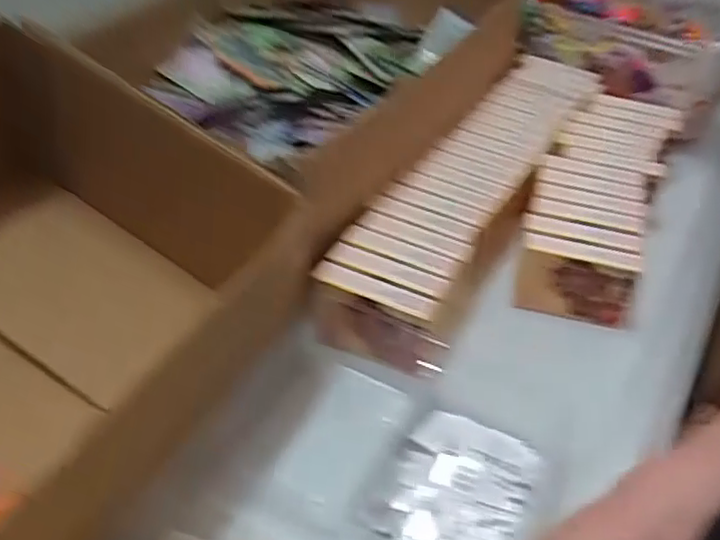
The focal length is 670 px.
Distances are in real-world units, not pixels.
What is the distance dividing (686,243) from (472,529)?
410 millimetres

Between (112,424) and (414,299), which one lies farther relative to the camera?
(414,299)

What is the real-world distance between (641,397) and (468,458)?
22.3 centimetres

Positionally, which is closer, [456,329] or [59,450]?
[59,450]

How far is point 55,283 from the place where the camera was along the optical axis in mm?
576

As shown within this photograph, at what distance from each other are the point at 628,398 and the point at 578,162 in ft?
0.72

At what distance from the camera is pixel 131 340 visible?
1.895 ft

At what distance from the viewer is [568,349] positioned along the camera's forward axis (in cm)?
57.4

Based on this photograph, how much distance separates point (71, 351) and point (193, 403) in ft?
0.66

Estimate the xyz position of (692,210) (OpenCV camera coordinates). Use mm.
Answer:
(335, -60, 678)

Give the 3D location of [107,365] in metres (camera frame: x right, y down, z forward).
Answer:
(-0.219, 0.083, 0.583)

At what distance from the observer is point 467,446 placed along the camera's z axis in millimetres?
456

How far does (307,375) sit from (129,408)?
5.37 inches

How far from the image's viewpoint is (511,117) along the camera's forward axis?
674 millimetres

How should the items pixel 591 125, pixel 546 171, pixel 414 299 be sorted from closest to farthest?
pixel 414 299 → pixel 546 171 → pixel 591 125

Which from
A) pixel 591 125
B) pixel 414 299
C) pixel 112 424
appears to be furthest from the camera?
pixel 591 125

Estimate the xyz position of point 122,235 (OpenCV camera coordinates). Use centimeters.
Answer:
(-19.9, -2.9, 56.4)

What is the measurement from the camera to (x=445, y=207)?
0.57 meters

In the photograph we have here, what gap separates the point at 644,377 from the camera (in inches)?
23.39

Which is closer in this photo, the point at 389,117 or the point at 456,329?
the point at 456,329

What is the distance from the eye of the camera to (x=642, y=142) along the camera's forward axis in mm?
665

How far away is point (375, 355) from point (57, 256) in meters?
0.28

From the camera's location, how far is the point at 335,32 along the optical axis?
2.348ft
